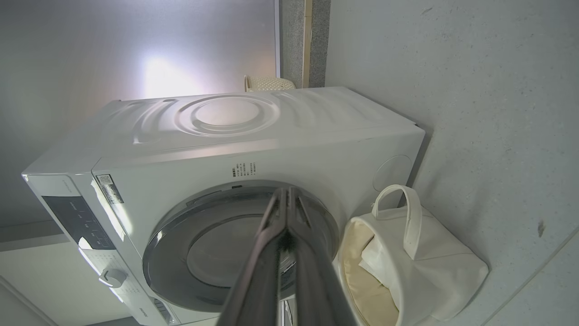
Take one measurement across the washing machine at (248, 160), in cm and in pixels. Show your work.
Physical size ≈ 83.3 cm
Edges: (95, 272), (347, 89)
Size in pixels = √((347 − 95)² + (272 − 89)²) = 311 px
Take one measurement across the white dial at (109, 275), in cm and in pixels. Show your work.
Physical size ≈ 5.2 cm
Edges: (102, 272), (122, 282)
Size in pixels = √((122 − 102)² + (282 − 272)²) = 22 px
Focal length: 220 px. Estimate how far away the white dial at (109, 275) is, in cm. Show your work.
Depth = focal length × physical size ÷ size in pixels = 220 × 5.2 ÷ 22 = 52.0 cm
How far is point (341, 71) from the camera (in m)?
0.823
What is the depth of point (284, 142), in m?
0.431
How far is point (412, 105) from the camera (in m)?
0.552
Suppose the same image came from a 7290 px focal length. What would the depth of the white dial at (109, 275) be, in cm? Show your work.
Depth = focal length × physical size ÷ size in pixels = 7290 × 5.2 ÷ 22 = 1723.1 cm
